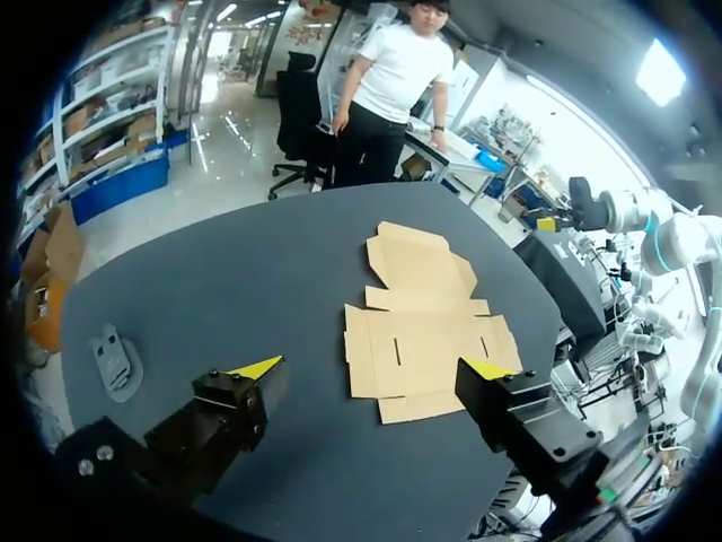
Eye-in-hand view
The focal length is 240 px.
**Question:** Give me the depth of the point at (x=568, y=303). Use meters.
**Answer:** ~0.940 m

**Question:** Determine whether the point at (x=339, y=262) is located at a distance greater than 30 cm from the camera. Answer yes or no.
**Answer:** yes

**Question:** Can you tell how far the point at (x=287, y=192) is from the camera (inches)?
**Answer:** ~64.8 in

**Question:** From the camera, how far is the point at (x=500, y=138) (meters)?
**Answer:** ~3.474 m

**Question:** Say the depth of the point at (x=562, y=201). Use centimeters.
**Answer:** ~292.9 cm

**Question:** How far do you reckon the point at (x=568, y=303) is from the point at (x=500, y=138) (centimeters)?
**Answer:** ~406.1 cm

